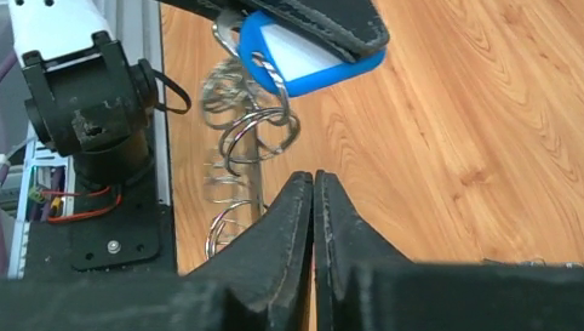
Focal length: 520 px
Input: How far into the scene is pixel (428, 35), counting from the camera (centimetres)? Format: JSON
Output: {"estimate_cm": 60.6}
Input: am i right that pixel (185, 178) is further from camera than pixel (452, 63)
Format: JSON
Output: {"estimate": false}
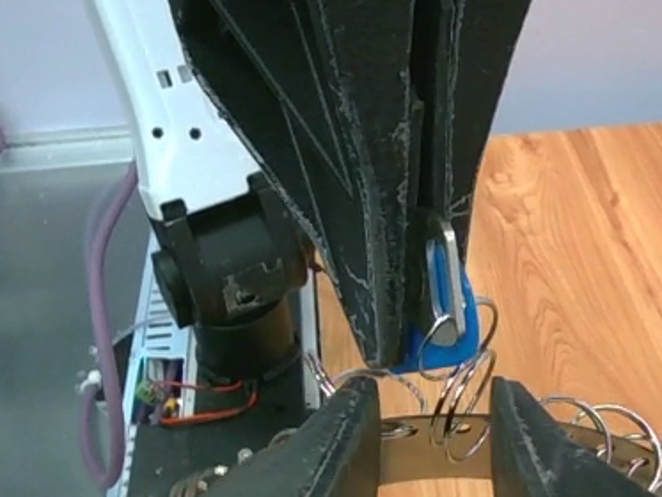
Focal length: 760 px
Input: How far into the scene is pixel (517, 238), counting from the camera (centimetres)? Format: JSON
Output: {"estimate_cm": 60.8}
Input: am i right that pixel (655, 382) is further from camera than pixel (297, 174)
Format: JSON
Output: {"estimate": true}
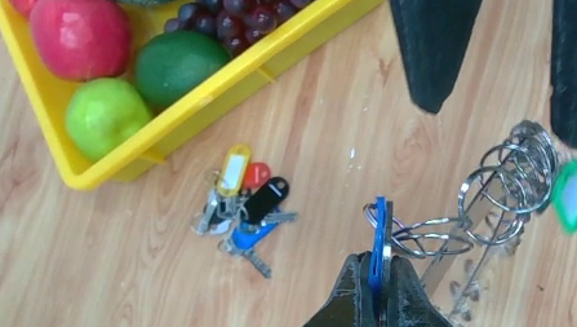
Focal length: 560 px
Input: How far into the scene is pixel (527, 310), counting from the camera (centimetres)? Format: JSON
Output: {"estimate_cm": 37.8}
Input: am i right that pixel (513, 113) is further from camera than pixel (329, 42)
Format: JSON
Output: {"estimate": false}
